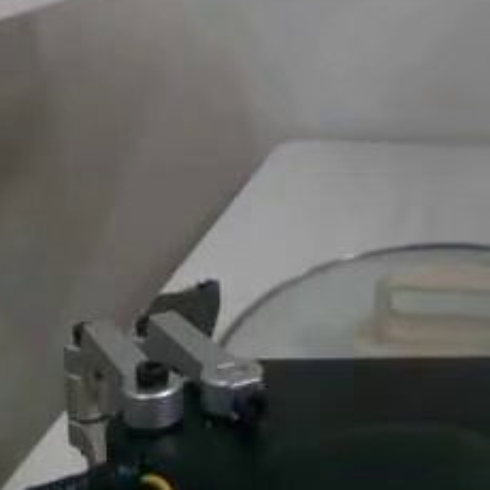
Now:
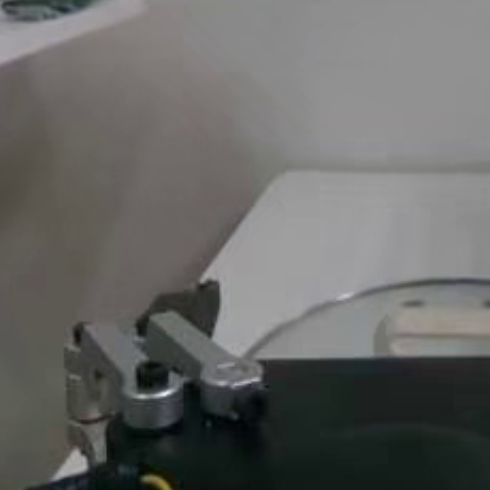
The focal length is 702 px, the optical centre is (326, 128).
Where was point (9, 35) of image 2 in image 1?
out of view
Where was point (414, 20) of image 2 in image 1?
out of view
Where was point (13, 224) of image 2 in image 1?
[16, 189]
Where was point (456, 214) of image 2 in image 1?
[458, 183]
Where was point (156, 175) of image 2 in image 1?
[159, 142]
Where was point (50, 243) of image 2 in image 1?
[52, 208]
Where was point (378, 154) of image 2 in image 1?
[380, 125]
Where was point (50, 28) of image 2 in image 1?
out of view
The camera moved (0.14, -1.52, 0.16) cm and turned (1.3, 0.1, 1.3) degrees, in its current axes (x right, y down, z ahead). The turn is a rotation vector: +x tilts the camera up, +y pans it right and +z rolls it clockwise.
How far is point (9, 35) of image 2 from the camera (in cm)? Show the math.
Same point in image 1: out of view, so can't triangulate
Depth ~ 45.2 cm
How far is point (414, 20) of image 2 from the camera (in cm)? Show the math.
Same point in image 1: out of view, so can't triangulate
Depth ~ 68.7 cm
